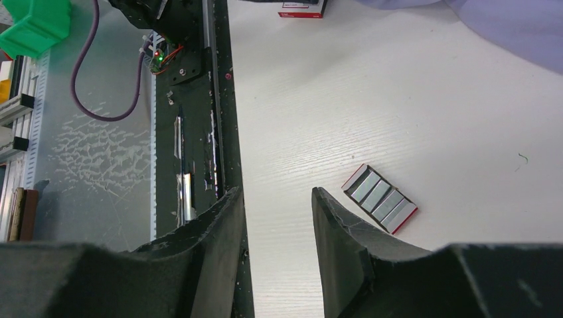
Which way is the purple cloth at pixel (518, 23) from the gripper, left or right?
right
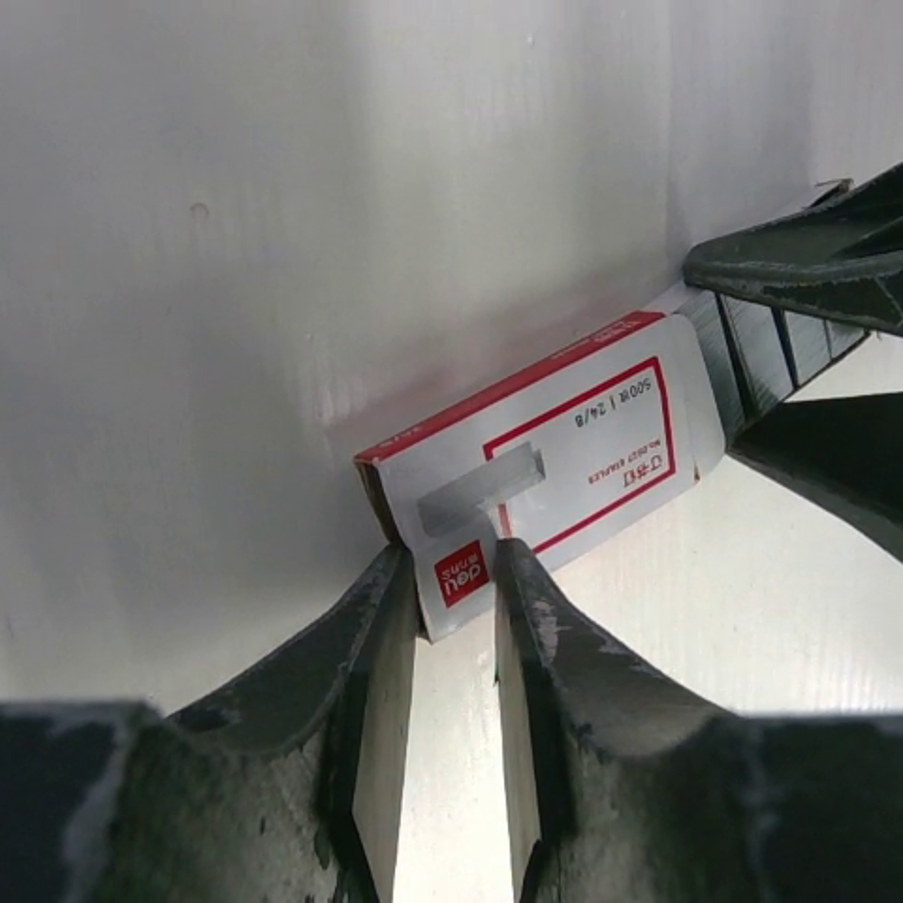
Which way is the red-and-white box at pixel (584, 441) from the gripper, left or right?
right
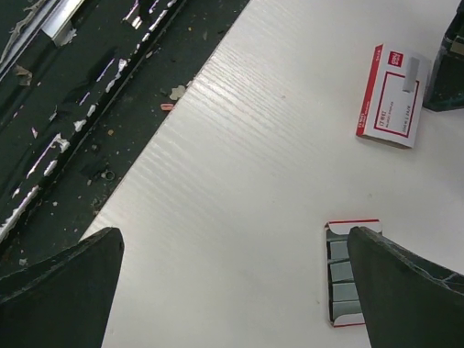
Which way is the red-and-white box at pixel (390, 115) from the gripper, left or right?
right
